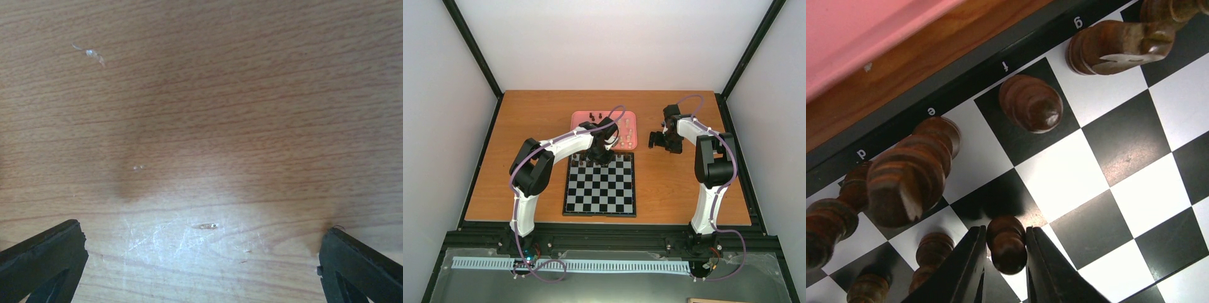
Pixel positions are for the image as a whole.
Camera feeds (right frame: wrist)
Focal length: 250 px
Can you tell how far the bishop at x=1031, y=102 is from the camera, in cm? 5.5 centimetres
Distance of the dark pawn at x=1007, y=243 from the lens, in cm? 8.3 centimetres
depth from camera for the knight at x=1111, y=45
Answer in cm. 6.2 centimetres
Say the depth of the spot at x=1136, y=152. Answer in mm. 106 millimetres
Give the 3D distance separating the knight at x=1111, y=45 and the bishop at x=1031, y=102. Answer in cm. 2.8 centimetres
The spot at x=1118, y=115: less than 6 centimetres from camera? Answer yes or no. No
